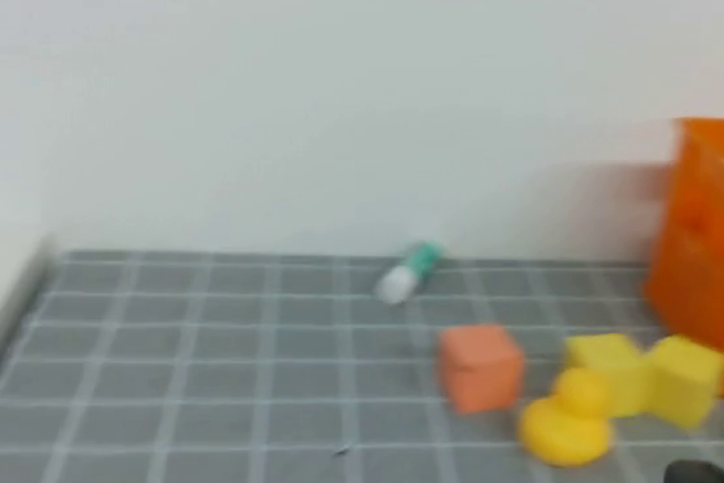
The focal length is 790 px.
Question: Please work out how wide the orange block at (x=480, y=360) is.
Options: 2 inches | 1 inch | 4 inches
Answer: 2 inches

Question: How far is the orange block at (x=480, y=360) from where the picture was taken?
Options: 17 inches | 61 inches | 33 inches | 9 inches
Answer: 17 inches

